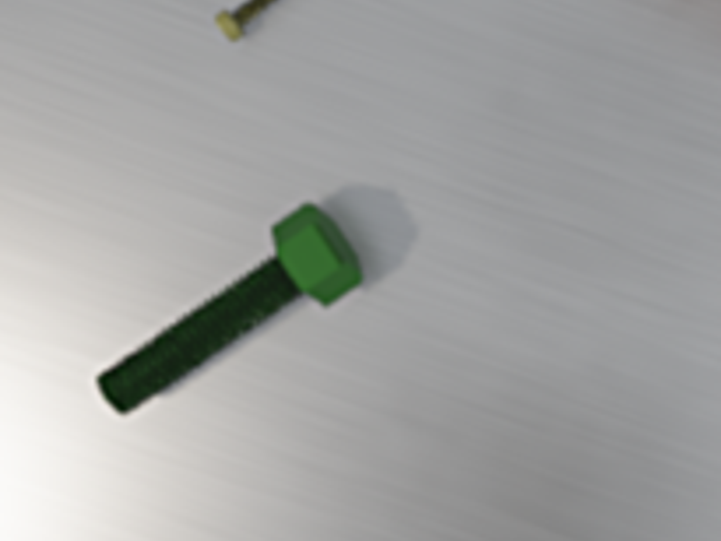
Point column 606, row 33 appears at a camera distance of twenty-one centimetres.
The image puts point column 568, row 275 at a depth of twenty-one centimetres.
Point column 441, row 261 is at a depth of twenty-two centimetres.
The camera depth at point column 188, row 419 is twenty-three centimetres.
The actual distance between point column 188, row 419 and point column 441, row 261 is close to five centimetres.
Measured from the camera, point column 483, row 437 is twenty-two centimetres away.
